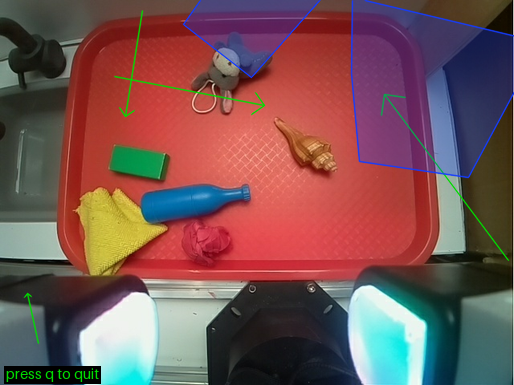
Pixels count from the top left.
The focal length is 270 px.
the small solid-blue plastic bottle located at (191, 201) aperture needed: 35 mm
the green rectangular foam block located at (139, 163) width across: 34 mm
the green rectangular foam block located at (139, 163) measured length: 70 mm
